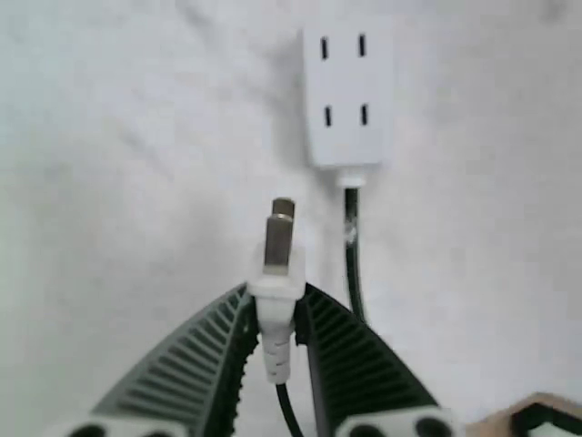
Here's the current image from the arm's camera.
The surface at (235, 369) vs the surface at (336, 279): is the first one farther from the camera?
no

The surface at (385, 111) or the surface at (31, 206), which one's closer?
the surface at (385, 111)

what depth is the surface at (53, 31) at
(in mm)
154 mm

If I'm looking through this camera, how far away is the surface at (247, 137)? (in mm)
160 mm

Find the depth of the surface at (135, 138). (in mm)
164 mm

Not the pixel distance, the real one: how far is the surface at (53, 31) from the surface at (235, 369)? (in mm)
140 mm

